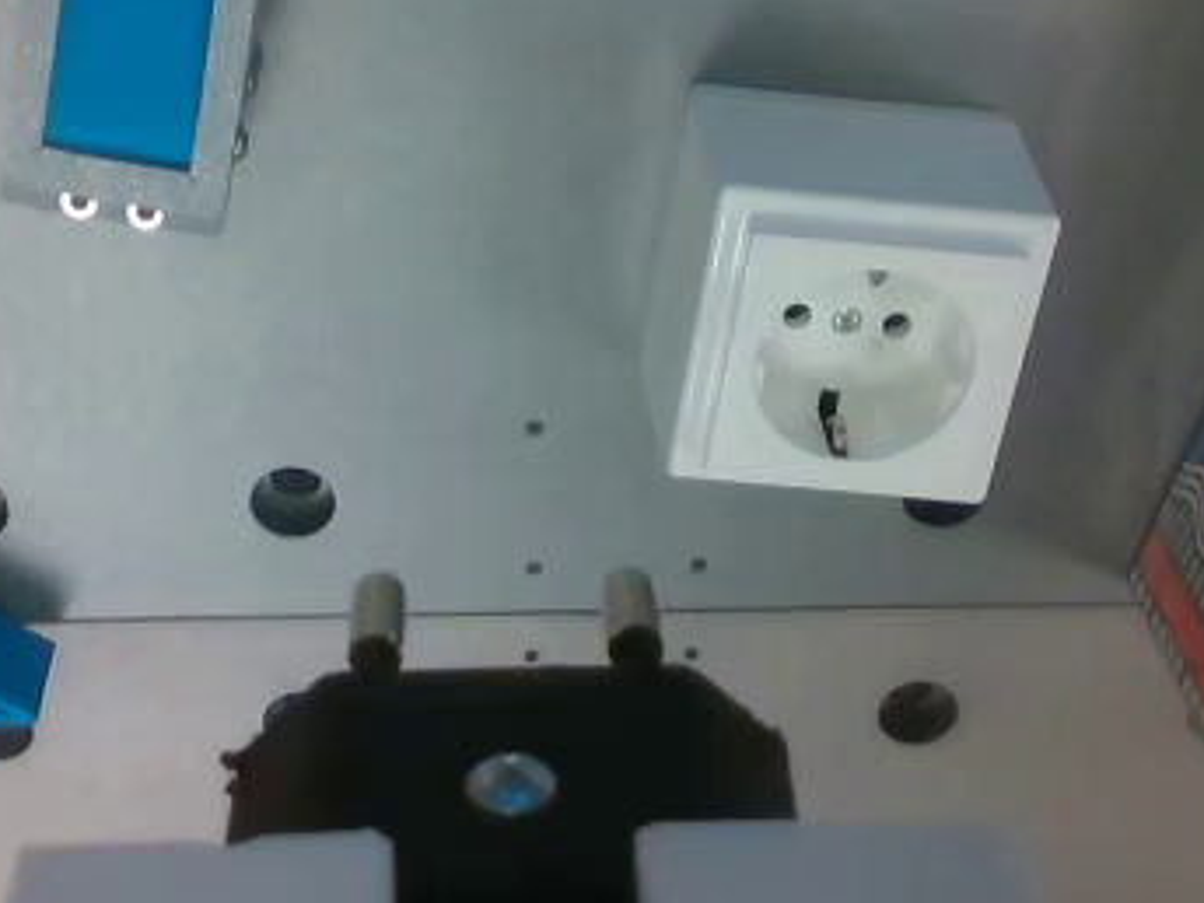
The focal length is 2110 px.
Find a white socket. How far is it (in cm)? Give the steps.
Pixel: (855, 250)
Edges: (830, 487), (868, 107)
Size in the image = √((868 - 830)² + (487 - 107)²) = 382 px
True size ≈ 7.3 cm
Distance = focal length · true size / size in the image = 2110 · 7.3 / 382 = 40.3 cm
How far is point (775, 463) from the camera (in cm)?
39.1
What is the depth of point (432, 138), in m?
0.413
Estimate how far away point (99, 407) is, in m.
0.441
